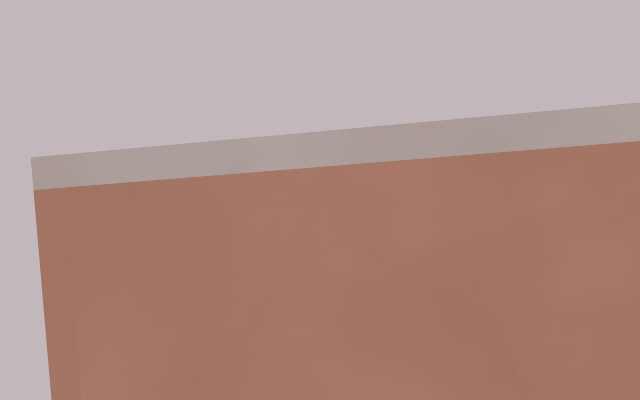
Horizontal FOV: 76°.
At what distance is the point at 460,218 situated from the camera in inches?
22.19

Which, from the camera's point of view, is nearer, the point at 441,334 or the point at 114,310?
the point at 441,334

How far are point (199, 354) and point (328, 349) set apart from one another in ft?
0.630

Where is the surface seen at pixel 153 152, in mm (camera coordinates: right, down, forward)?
(-246, -70, 608)

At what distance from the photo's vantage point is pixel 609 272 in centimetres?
54.5

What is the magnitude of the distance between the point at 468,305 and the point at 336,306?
0.182 meters

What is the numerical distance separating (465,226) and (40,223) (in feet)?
2.070

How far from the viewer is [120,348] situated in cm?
62.1

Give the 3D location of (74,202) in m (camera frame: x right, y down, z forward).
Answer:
(-0.372, 0.004, 0.623)

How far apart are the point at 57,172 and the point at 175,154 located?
0.189 metres

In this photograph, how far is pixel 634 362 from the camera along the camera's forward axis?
1.787ft

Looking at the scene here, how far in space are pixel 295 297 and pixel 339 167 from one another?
19.6 cm

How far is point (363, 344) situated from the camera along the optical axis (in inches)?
22.91

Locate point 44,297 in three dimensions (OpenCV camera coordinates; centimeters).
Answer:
(-42.3, 15.0, 63.2)

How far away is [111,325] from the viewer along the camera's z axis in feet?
2.038

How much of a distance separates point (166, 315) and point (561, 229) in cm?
57.1

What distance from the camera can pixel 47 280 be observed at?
0.631 metres

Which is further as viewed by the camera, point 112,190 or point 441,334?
point 112,190

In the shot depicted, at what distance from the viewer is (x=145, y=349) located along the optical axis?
61.7 cm

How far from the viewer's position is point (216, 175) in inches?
23.56

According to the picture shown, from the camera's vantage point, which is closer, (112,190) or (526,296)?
(526,296)
